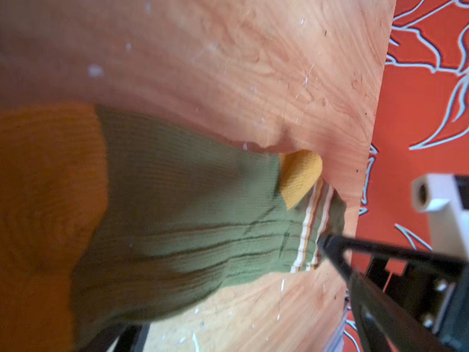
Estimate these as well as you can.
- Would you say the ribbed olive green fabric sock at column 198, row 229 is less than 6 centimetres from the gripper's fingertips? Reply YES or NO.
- YES
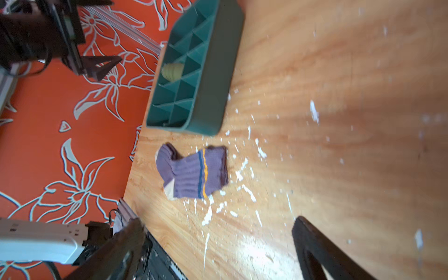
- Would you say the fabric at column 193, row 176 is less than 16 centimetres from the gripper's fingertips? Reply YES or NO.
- NO
